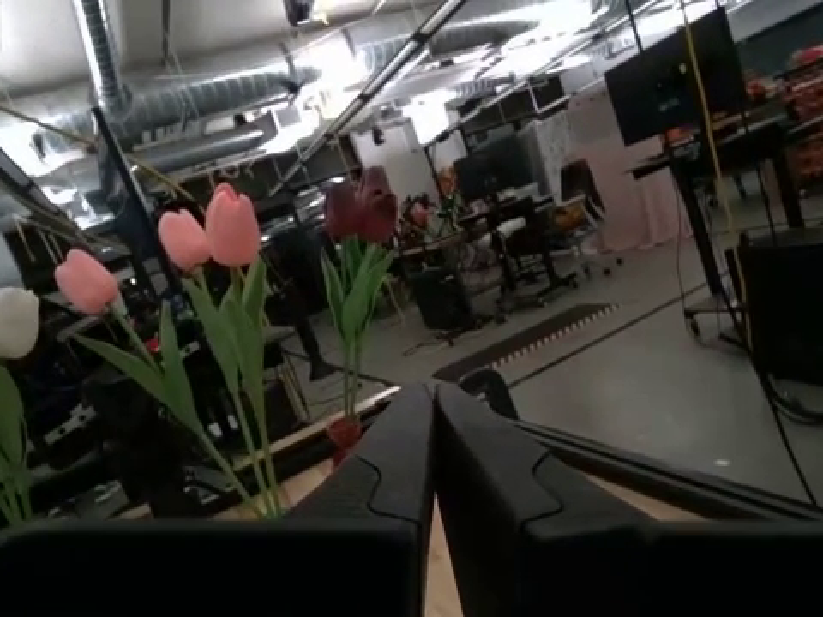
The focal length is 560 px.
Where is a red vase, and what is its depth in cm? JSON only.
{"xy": [345, 429], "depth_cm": 53.7}
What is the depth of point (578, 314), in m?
4.026
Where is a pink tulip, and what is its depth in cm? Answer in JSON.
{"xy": [86, 281], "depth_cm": 39.9}
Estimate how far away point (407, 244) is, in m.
5.499
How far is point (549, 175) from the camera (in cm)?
507.7
